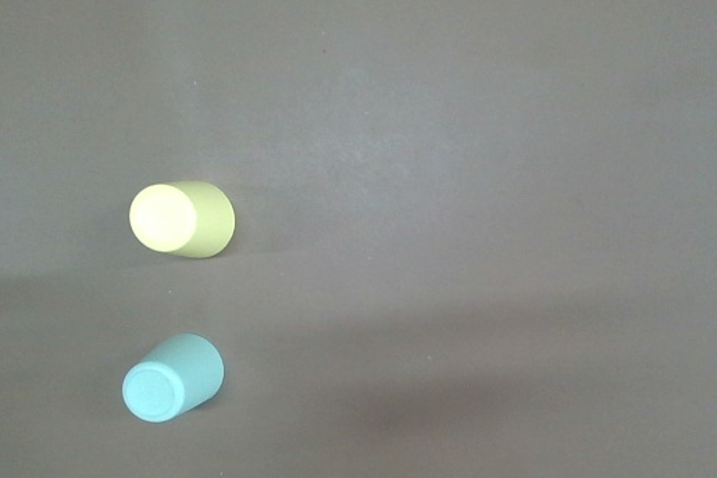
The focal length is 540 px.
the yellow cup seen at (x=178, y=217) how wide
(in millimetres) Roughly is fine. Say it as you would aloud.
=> sixty-one millimetres
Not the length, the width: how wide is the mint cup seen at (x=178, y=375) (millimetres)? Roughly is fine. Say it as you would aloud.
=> sixty-four millimetres
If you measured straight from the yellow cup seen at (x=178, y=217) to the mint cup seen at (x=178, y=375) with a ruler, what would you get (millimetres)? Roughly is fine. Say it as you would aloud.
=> one hundred thirty-eight millimetres
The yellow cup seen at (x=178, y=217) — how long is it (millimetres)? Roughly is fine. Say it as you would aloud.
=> ninety-six millimetres
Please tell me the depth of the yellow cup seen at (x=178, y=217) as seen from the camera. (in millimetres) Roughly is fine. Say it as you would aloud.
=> four hundred forty-eight millimetres
